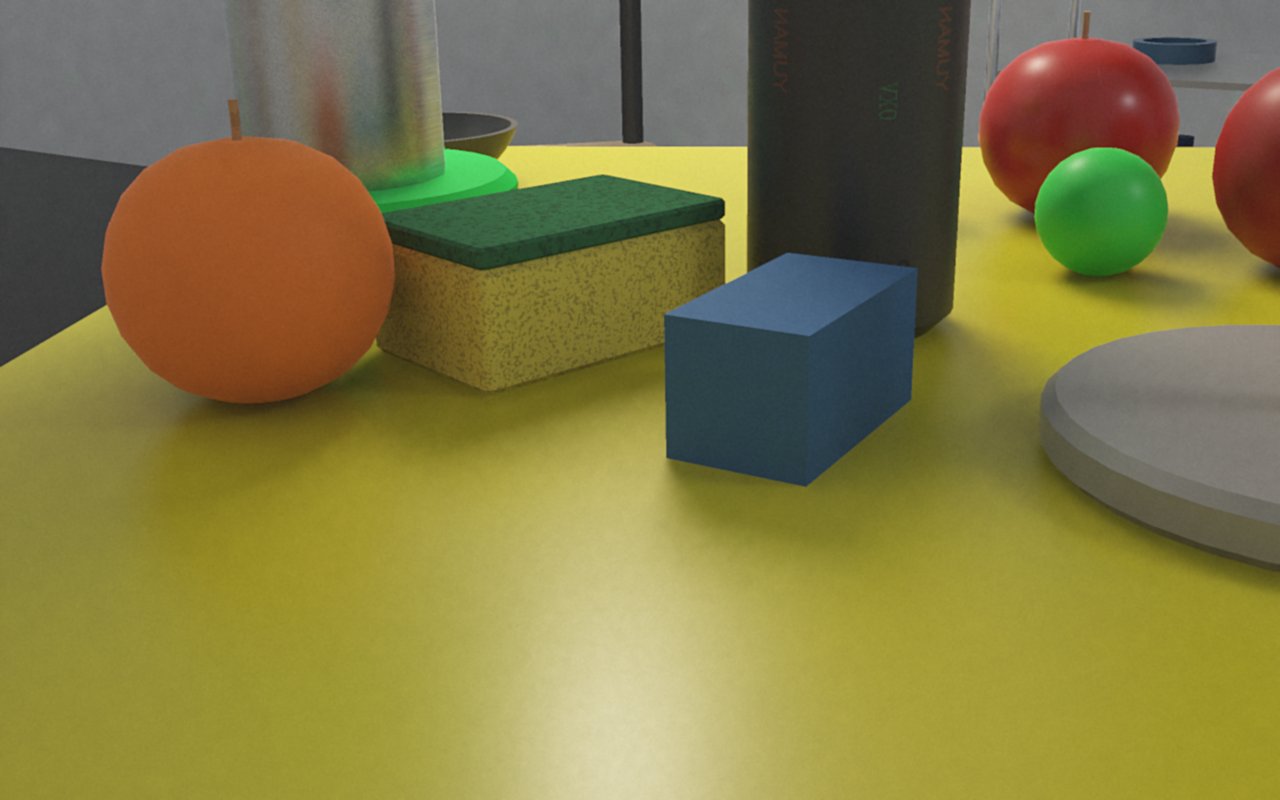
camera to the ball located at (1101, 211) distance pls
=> approximately 45.7 centimetres
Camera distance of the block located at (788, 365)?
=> approximately 30.9 centimetres
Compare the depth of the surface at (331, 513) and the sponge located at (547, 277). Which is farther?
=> the sponge located at (547, 277)
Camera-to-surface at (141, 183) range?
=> approximately 35.1 centimetres
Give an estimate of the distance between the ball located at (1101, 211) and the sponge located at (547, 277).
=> approximately 19.2 centimetres
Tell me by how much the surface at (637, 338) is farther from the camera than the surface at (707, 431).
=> approximately 8.0 centimetres
